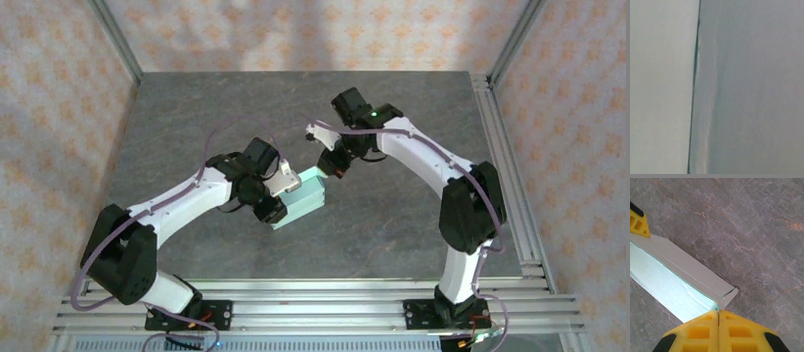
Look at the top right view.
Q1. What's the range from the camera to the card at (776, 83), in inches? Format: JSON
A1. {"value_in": 2.3}

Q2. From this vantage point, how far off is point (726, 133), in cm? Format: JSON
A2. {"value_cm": 5.9}

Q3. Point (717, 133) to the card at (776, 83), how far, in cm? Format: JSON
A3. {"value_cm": 1.7}

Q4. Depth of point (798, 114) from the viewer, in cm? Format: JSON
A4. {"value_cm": 5.8}

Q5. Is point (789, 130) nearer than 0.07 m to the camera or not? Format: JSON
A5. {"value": true}

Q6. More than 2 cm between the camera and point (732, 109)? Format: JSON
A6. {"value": true}

